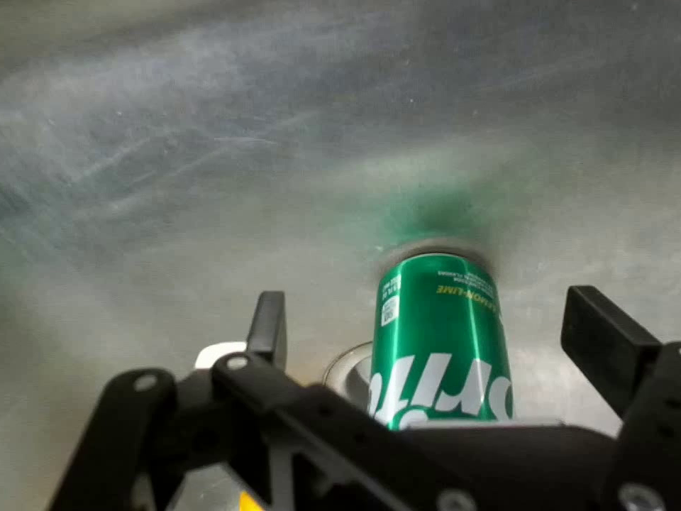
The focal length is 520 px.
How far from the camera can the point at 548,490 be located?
3.24 inches

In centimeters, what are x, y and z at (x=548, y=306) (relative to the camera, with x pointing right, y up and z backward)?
(9.4, -2.3, -23.8)

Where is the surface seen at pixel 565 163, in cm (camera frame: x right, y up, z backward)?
(8.1, 3.3, -19.1)

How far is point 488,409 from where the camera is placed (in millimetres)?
164

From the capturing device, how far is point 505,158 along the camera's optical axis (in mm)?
192

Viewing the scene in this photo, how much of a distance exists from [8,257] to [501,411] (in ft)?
0.732

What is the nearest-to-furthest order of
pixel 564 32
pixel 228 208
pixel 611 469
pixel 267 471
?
1. pixel 611 469
2. pixel 267 471
3. pixel 564 32
4. pixel 228 208

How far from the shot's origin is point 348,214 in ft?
0.709

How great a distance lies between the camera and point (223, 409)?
0.111 metres

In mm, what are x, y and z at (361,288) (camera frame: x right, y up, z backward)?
(10, -15, -243)

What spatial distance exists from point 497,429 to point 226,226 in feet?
0.520

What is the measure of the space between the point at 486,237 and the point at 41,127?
18.4cm

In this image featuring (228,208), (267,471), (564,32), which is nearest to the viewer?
(267,471)

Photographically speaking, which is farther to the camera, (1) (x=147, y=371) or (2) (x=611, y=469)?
(1) (x=147, y=371)

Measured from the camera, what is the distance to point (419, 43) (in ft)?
0.549

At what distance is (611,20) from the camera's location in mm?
157

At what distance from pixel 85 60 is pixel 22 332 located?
0.140m

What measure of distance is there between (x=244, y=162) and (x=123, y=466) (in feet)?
0.457

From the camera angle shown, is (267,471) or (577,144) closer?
(267,471)

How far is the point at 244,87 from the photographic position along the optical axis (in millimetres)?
183

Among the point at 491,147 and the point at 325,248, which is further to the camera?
the point at 325,248

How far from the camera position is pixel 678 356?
0.386 feet

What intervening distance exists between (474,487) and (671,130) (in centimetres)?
15.7
